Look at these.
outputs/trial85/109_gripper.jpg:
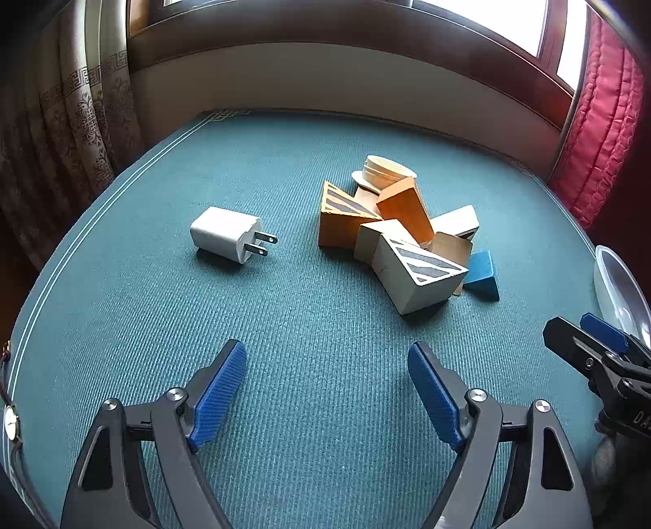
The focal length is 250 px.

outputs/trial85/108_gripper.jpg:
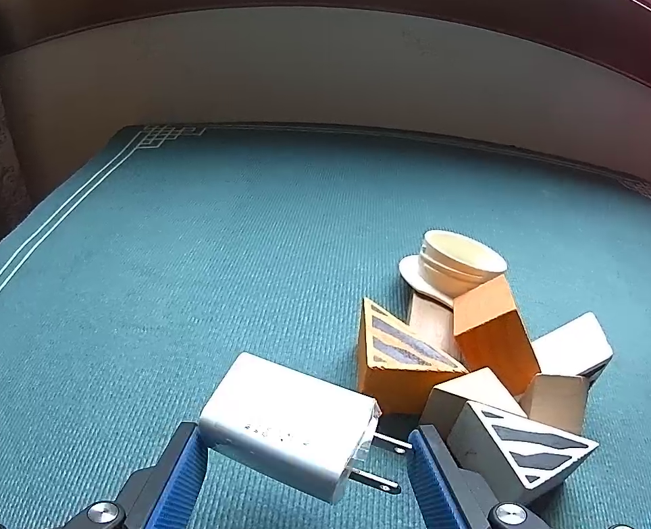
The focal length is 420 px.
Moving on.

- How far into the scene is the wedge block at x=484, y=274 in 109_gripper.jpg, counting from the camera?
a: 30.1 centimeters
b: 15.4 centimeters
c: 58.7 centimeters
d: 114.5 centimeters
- b: 15.4 centimeters
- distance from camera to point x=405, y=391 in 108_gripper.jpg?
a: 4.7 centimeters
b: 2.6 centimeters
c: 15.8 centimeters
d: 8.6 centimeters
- c: 15.8 centimeters
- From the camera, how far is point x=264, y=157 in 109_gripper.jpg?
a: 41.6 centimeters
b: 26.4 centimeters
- b: 26.4 centimeters
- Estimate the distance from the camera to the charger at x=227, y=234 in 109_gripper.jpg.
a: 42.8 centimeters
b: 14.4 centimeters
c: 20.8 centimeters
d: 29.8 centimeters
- b: 14.4 centimeters
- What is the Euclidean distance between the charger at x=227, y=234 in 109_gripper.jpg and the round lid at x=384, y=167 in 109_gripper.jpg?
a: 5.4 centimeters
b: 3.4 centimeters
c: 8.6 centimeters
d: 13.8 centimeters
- d: 13.8 centimeters
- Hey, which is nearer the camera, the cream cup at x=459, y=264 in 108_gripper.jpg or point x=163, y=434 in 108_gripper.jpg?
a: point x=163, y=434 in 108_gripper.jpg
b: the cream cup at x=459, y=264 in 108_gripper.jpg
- a: point x=163, y=434 in 108_gripper.jpg
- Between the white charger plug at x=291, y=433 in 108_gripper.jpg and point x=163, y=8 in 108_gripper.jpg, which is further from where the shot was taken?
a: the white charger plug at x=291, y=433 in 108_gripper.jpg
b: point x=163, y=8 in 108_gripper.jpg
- b: point x=163, y=8 in 108_gripper.jpg
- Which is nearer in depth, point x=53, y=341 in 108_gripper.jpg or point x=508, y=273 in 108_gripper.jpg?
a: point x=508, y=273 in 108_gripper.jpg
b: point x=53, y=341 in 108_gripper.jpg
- b: point x=53, y=341 in 108_gripper.jpg
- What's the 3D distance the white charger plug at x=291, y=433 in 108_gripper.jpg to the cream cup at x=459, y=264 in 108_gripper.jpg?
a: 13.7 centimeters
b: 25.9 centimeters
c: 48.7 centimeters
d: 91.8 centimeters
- a: 13.7 centimeters
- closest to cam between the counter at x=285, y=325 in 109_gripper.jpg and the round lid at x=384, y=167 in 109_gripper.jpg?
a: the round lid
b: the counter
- b: the counter
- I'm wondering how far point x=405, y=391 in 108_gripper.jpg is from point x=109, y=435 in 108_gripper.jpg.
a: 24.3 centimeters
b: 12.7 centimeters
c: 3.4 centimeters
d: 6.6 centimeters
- b: 12.7 centimeters
